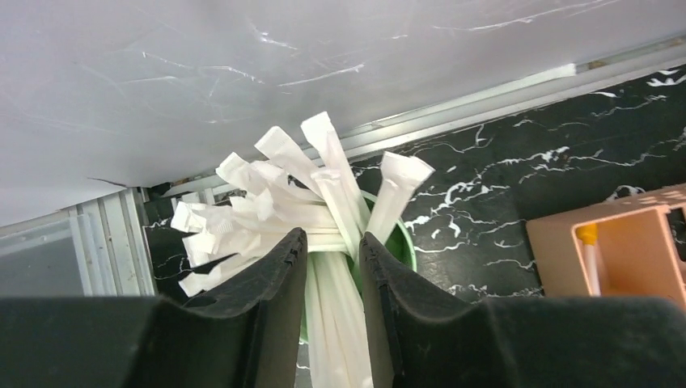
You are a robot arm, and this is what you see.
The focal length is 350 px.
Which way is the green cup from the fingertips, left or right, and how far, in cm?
4.2 centimeters right, roughly.
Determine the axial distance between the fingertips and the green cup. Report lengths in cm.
Around 3.7 centimeters forward.
